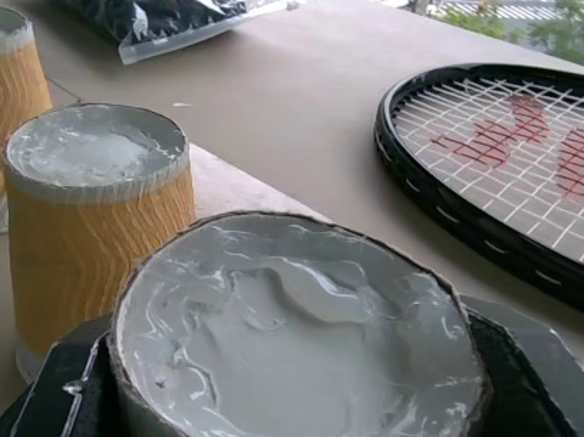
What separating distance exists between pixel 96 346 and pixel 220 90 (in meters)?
0.342

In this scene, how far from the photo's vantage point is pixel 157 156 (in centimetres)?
17.3

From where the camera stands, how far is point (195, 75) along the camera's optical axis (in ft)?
1.383

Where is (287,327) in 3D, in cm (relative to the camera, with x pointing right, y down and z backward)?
(-0.1, 1.6, -8.5)

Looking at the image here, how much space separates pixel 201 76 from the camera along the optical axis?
16.53 inches

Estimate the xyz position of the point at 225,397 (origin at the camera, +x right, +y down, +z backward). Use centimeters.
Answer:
(-0.9, 2.4, -7.4)

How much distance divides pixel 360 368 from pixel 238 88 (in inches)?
13.82

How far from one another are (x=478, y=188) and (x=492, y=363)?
9.74 inches

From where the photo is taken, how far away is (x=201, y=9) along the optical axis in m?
0.442

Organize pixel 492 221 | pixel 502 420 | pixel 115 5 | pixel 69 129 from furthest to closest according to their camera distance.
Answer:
pixel 115 5, pixel 492 221, pixel 69 129, pixel 502 420

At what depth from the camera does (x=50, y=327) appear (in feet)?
0.577

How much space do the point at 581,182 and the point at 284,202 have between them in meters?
0.166

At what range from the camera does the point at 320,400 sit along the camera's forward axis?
0.248 ft

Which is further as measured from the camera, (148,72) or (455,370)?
(148,72)

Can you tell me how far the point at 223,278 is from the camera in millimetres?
90

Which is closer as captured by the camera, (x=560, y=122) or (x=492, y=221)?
(x=492, y=221)

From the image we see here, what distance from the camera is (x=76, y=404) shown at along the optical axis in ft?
0.218

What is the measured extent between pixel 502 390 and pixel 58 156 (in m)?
0.139

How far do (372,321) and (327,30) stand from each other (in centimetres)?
47.9

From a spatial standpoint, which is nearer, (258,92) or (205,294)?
(205,294)

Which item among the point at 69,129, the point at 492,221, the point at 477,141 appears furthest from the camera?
the point at 477,141

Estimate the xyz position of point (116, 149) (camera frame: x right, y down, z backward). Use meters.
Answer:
(-0.054, -0.021, -0.173)

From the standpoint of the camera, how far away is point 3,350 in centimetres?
19.8
